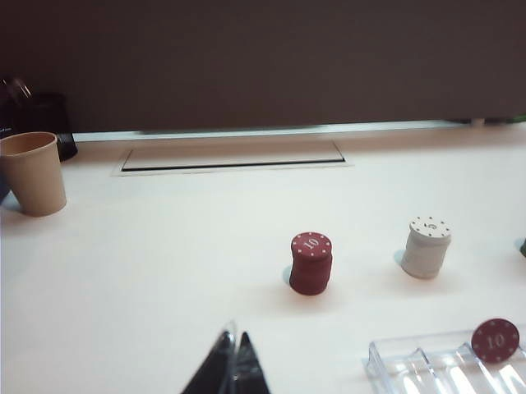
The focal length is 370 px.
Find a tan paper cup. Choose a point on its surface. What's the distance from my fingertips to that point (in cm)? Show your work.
Where the fingertips would meet: pixel (233, 347), depth ≈ 9.5 cm
Tan paper cup: pixel (29, 164), depth ≈ 45.6 cm
Ahead = object depth − fingertip depth = 45.6 − 9.5 = 36.1 cm
Right of the fingertips ≈ -28.3 cm
Down from the fingertips ≈ -7.9 cm
Straight-line distance = √(ahead² + right² + down²) = √(36.1² + (-28.3)² + (-7.9)²) = 46.5 cm
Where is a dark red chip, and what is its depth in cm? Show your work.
Position in the image: (496, 338)
Edge pixels: (478, 357), (512, 323)
Span in pixels = √((512 − 478)² + (357 − 323)²) = 48 px
Physical span ≈ 3.8 cm
Distance = focal length × physical span / span in pixels = 370 × 3.8 / 48 = 29.3 cm
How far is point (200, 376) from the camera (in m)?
0.08
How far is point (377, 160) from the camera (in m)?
0.65
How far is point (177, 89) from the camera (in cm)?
66.8
